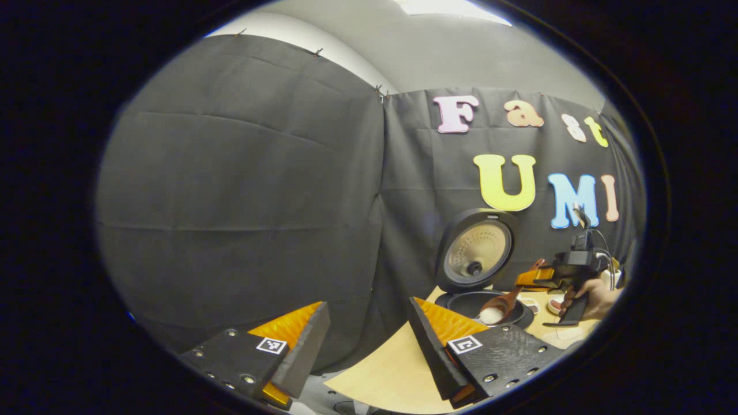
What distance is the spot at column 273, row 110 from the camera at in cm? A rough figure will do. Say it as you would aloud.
Fifty-five centimetres.
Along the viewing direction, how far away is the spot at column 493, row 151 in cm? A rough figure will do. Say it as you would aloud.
Eighty-one centimetres.
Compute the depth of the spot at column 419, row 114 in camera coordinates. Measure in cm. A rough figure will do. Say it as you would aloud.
One hundred six centimetres.
